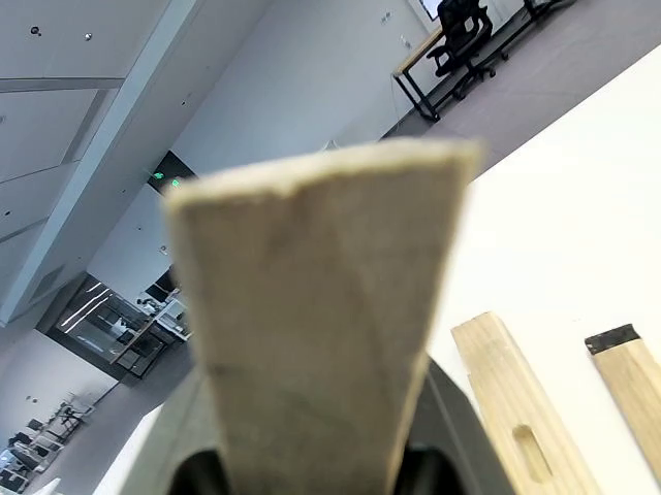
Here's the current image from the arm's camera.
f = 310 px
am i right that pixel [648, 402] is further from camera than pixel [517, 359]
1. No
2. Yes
1
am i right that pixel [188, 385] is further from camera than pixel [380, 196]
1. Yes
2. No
1
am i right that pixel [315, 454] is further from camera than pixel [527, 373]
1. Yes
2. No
2
